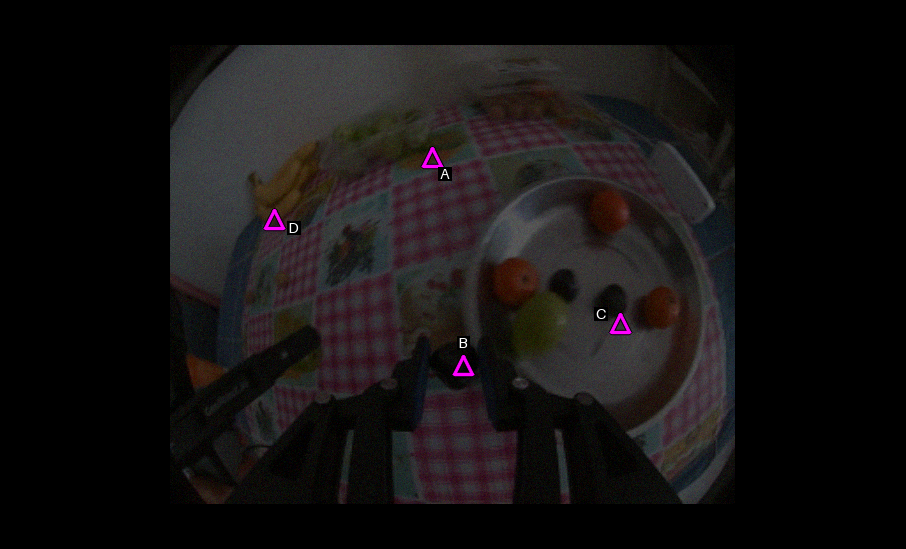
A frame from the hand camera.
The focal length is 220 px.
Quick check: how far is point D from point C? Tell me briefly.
Just about 23.6 inches.
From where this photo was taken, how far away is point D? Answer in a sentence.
The depth is 13.4 inches.
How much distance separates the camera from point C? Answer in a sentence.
It's 5.7 inches away.
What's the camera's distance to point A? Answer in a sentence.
It's about 10.2 inches away.
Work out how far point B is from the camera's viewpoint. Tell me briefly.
Around 4.4 inches.
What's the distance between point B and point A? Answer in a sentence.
I'd say 10.5 inches.
